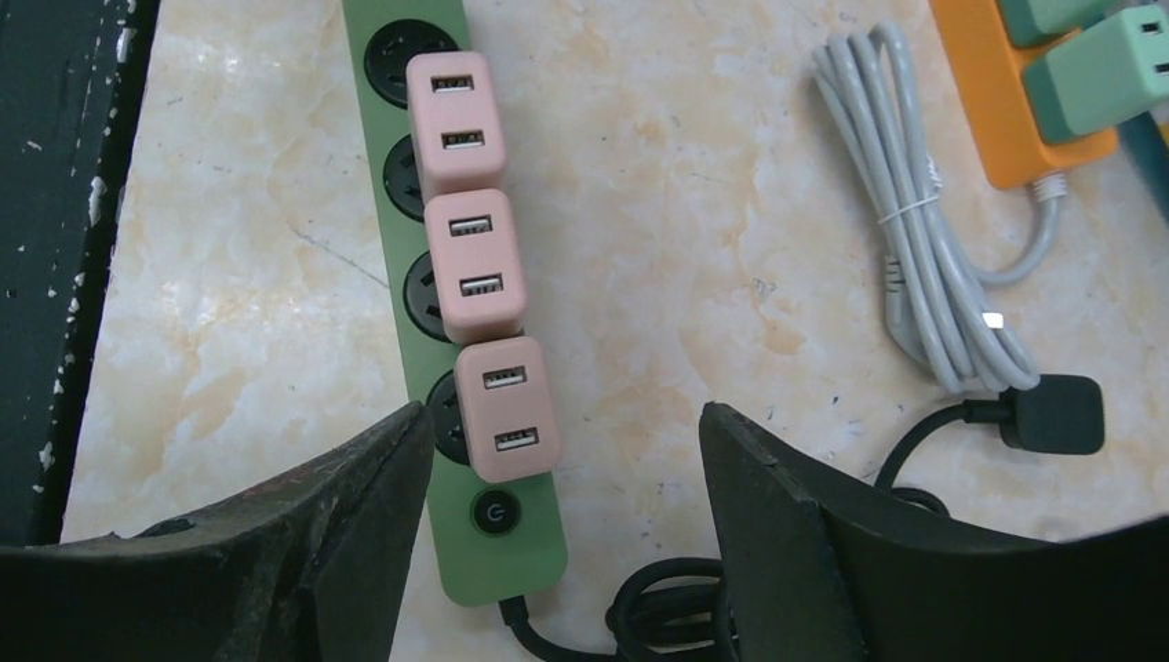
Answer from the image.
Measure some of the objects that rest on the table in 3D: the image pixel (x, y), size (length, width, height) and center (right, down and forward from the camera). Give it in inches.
coiled white cable: [938, 308], [6.5, 5.0, 2.0], [7.3, -2.5, 10.9] in

